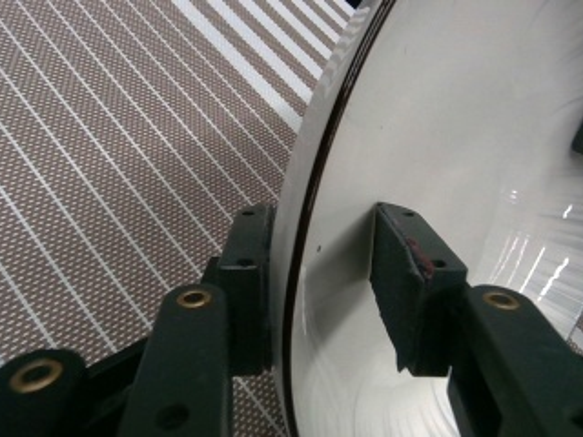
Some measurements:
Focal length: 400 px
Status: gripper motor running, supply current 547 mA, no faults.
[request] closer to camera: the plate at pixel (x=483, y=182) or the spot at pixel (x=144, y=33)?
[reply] The plate at pixel (x=483, y=182).
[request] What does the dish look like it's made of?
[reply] Glazed ceramic
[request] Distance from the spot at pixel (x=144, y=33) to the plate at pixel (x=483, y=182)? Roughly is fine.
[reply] About 18cm.
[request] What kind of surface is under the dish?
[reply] It's a brown and white woven cloth or mat with stripes.
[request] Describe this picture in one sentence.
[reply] A robot gripper's two black jaws are on either side of the rim of a shiny white dish with a dark brown edge line, above a striped woven mat.
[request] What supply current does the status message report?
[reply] 547 mA
